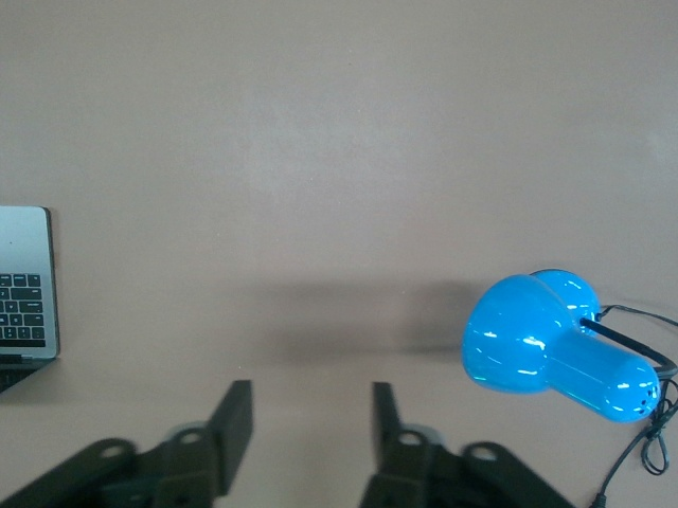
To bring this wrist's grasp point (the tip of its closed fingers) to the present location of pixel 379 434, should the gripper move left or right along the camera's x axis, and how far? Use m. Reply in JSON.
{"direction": "right", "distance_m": 0.023}

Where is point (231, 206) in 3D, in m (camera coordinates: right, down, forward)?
(-0.150, -0.067, 0.559)

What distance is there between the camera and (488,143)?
0.558 m

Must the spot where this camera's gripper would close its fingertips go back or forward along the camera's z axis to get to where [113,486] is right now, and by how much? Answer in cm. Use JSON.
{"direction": "back", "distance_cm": 6.4}

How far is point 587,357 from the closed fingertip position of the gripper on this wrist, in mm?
249

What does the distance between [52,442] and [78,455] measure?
0.644 meters

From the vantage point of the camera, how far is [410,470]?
0.101 meters

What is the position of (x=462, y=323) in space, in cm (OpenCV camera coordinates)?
(17.4, 9.8, 59.0)

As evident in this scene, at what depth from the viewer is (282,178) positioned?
556 mm

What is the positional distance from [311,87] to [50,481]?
0.525 metres

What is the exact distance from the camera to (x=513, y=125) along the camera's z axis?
556mm

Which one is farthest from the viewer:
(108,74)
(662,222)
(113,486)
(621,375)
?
(662,222)

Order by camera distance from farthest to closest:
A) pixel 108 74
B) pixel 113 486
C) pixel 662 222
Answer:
1. pixel 662 222
2. pixel 108 74
3. pixel 113 486

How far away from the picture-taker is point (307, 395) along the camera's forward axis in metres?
0.596

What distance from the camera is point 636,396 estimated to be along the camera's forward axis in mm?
288

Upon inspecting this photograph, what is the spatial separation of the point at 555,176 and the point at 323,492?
57.4cm

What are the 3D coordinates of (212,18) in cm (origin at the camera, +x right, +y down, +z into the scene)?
(-16.8, -30.8, 52.7)

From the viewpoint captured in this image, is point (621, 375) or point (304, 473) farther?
point (304, 473)

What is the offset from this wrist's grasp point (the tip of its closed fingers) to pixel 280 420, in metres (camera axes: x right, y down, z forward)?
(-0.079, 0.183, 0.436)

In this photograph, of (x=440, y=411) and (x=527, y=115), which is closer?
(x=527, y=115)

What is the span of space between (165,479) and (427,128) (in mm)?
534

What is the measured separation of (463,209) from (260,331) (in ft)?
1.094

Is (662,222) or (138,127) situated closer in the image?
(138,127)

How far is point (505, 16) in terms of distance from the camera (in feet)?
1.763

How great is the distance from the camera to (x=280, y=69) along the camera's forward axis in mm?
538

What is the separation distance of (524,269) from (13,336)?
72.1cm

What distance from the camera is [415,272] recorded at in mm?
578
